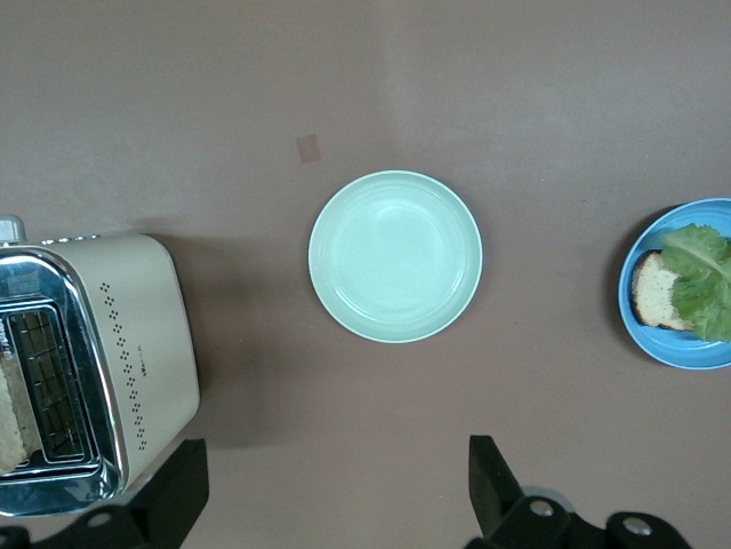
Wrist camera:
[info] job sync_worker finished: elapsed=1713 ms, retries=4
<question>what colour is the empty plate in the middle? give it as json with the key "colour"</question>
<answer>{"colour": "mint green"}</answer>
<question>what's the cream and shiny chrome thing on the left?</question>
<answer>a toaster</answer>
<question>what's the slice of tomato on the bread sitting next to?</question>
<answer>there's no tomato, it's lettuce on the bread</answer>
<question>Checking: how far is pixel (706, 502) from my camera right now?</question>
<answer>0.568m.</answer>
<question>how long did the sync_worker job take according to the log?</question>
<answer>1713 ms</answer>
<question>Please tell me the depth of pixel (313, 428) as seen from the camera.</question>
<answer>0.577m.</answer>
